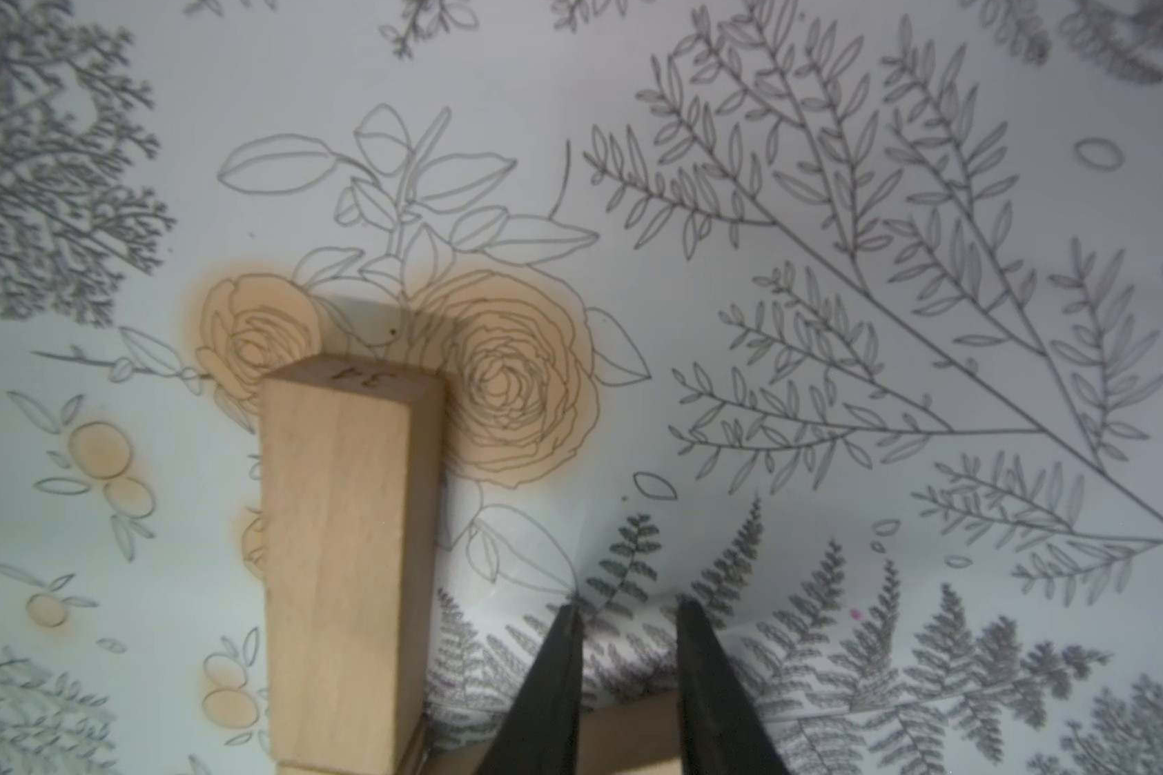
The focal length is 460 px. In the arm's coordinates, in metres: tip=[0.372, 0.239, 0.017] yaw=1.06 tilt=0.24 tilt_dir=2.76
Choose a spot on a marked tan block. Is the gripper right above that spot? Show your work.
Marked tan block: pixel (351, 414)
Going straight down, the gripper lands at: (626, 615)
Offset right in the image ≈ -0.043 m
Offset up in the image ≈ 0.047 m
Image right, in the arm's axes = (cos(yaw), sin(yaw)) = (cos(1.06), sin(1.06)) = (0.489, 0.872)
Image up, in the arm's axes = (-sin(yaw), cos(yaw)) = (-0.872, 0.489)
Move = offset right × image right + offset up × image up = -0.043 × (0.489, 0.872) + 0.047 × (-0.872, 0.489) = (-0.062, -0.015) m
New position = tip + move = (0.372, 0.239) + (-0.062, -0.015) = (0.310, 0.224) m
Length of the move = √((-0.062)² + (-0.015)²) = 0.064 m
Lined up (within 0.02 m)? 0.064 ≥ 0.02, so no
